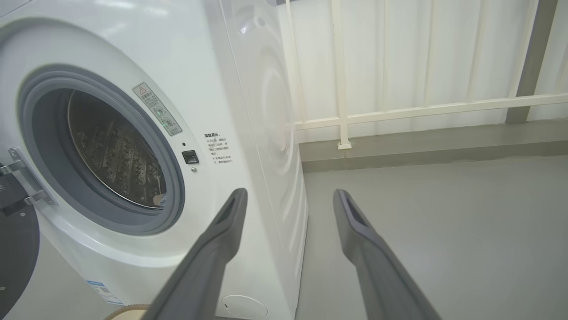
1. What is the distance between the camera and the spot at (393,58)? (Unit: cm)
~105.6 centimetres.
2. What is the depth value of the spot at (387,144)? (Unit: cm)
~117.9 centimetres.
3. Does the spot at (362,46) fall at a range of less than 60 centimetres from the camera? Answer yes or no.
No.
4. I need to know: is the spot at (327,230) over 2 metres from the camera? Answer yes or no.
No.
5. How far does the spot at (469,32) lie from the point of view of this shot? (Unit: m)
~0.944 metres.
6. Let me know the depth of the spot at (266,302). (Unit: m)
~0.483 metres.
